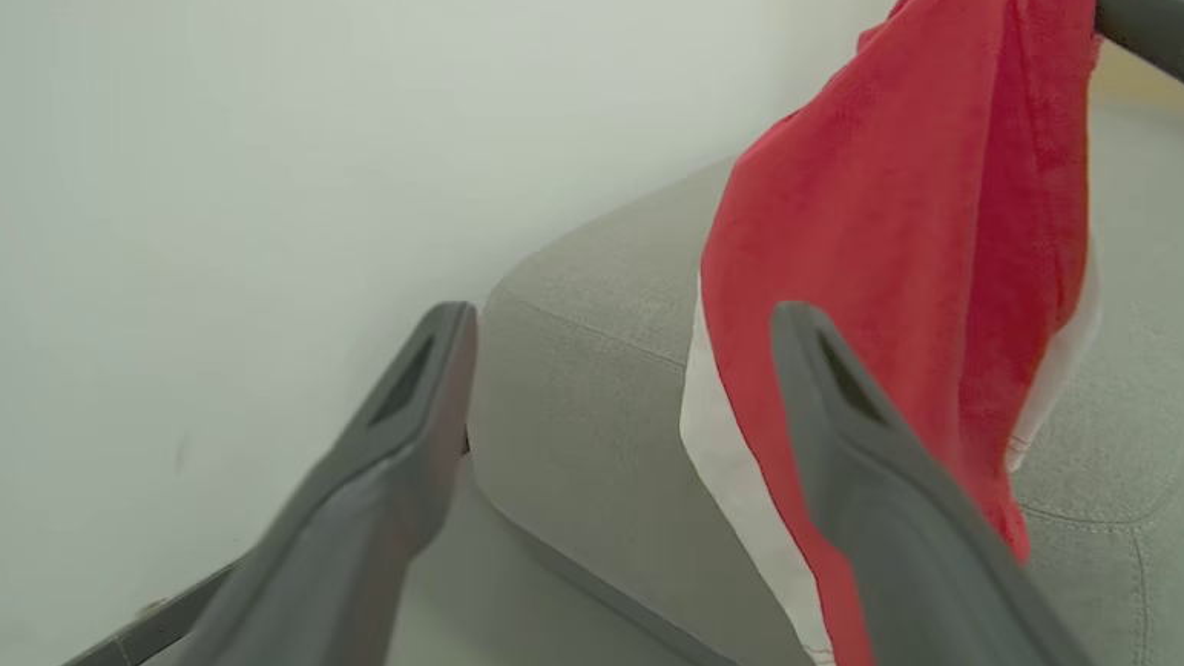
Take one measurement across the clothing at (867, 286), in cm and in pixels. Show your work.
True size ≈ 14.6 cm
Opposite edges: (708, 237), (1077, 352)
Size in pixels = √((1077 − 708)² + (352 − 237)²) = 387 px
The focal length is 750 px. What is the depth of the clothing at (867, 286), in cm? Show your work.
Distance from the camera = focal length × true size / size in pixels = 750 × 14.6 / 387 = 28.3 cm
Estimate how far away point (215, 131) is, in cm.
64.8
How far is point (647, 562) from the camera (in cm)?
59.8
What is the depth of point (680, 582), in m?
0.581
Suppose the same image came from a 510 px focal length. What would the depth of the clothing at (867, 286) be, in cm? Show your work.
Distance from the camera = focal length × true size / size in pixels = 510 × 14.6 / 387 = 19.2 cm
